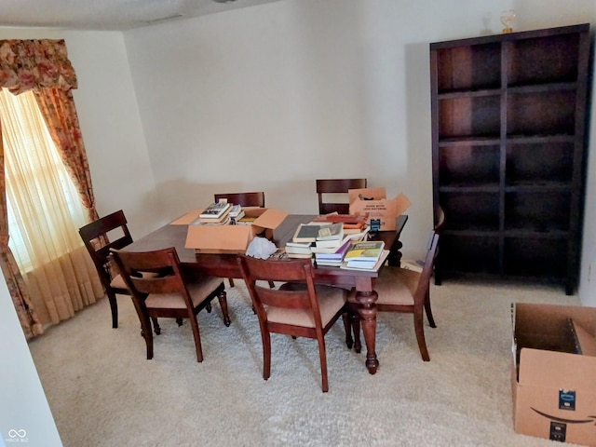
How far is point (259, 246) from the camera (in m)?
2.412
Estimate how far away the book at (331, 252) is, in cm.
229.3
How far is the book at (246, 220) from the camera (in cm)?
279.1
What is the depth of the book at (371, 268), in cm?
218.9
